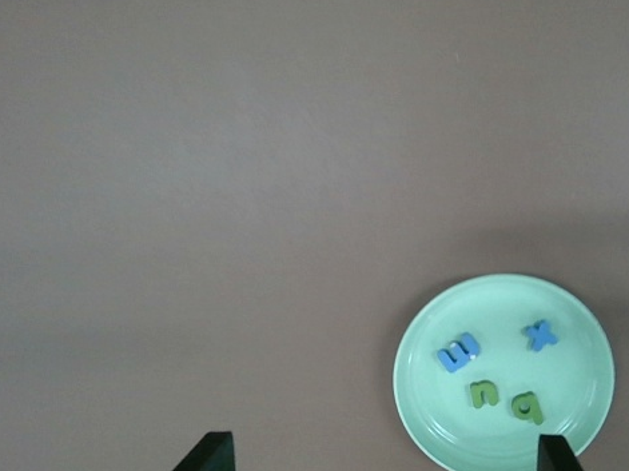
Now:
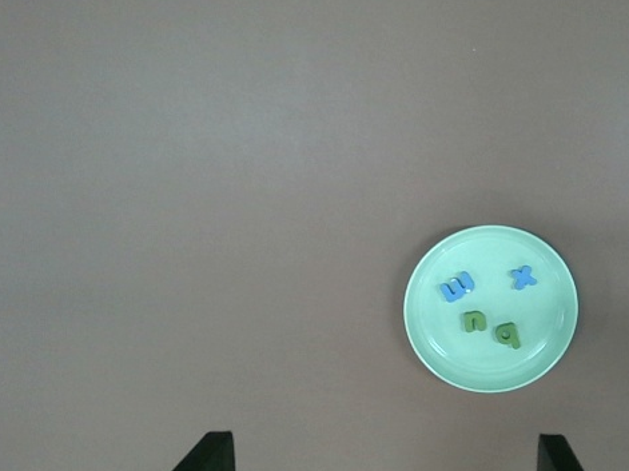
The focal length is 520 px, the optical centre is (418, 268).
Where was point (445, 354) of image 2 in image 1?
[450, 436]
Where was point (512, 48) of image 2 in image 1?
[506, 52]
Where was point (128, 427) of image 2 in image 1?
out of view
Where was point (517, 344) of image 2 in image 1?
[540, 419]
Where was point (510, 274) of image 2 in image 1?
[525, 332]
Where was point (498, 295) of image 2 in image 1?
[511, 359]
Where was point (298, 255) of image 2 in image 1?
[259, 325]
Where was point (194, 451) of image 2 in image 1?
on the gripper
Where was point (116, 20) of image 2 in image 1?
[14, 52]
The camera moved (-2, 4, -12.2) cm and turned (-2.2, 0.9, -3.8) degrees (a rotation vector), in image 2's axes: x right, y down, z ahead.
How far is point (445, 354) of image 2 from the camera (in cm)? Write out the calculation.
Match in image 1: (450, 436)
Lens distortion: small
Without the rotation = (450, 436) rotated by (2.2, -0.9, 3.8) degrees = (431, 416)
Shift in y = 416 − 354 = 62 px
Pixels from centre = 416 − 268 = 148 px
Depth = (focal length × move down − pixels from centre × move ahead) ÷ shift = (520 × 4 − 148 × (-12.2)) ÷ 62 = (2080 − (-1805.6)) ÷ 62 = 3885.6 ÷ 62 = 62.7 cm
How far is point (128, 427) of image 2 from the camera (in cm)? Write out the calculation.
Match in image 1: out of view, so can't triangulate
Estimated depth ≈ 66.2 cm
